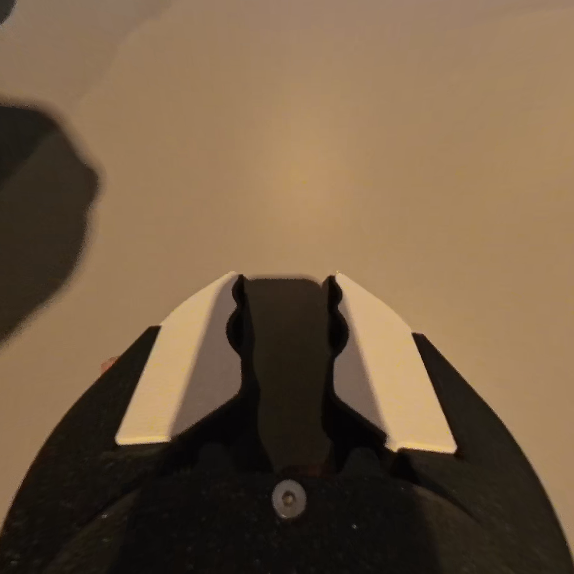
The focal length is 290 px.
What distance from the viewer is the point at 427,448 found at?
62 mm

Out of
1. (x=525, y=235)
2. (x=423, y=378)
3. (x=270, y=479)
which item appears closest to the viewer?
(x=270, y=479)

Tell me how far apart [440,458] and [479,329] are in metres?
0.099

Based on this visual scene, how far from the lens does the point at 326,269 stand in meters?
0.153

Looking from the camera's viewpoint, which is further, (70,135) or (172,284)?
(70,135)

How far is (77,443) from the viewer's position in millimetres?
60

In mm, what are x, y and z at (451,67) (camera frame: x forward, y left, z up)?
(179, -98, 131)

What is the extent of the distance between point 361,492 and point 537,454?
124 millimetres

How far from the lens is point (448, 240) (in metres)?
0.151

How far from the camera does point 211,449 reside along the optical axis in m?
0.059

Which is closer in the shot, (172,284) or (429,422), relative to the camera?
(429,422)

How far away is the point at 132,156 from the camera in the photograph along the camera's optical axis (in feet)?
0.598

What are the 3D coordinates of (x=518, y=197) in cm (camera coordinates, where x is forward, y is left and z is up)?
(15.4, -12.1, 4.6)

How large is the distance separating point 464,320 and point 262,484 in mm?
128

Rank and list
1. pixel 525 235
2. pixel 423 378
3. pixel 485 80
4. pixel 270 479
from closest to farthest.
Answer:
pixel 270 479, pixel 423 378, pixel 525 235, pixel 485 80

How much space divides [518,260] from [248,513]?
0.164m

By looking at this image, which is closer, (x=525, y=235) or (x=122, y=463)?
(x=122, y=463)

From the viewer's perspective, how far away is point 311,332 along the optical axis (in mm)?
145

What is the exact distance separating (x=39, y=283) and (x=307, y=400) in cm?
16.2

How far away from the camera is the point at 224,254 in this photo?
160mm

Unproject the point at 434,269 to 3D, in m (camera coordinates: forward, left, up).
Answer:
(0.148, -0.075, 0.008)

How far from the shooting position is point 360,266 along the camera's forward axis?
0.152 meters

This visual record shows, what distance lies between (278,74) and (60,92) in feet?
0.488
